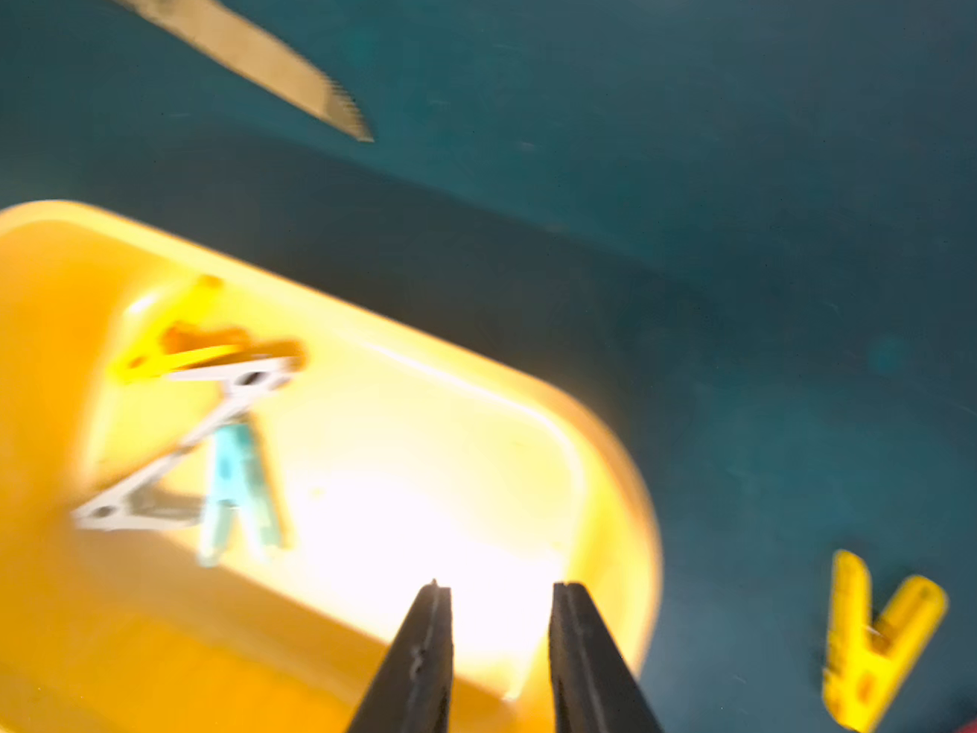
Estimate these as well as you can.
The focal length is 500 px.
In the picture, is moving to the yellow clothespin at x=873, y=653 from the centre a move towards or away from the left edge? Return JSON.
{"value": "away from"}
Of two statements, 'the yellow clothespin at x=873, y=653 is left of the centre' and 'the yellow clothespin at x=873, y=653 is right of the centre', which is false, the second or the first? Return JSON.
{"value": "the first"}
